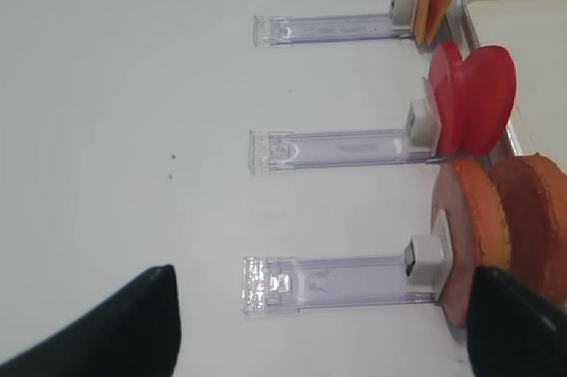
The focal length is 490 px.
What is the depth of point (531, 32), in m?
0.467
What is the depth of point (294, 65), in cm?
45.4
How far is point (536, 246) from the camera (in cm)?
25.9
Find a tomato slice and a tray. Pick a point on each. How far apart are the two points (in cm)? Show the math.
Tomato slice: at (446, 77), depth ≈ 34.3 cm
Tray: at (566, 25), depth ≈ 46.8 cm
Difference in the image plane ≈ 16.2 cm
Depth difference = 46.8 − 34.3 = 12.5 cm
Straight-line distance = √(difference in the image plane² + depth difference²) = √(16.2² + 12.5²) = 20.5 cm
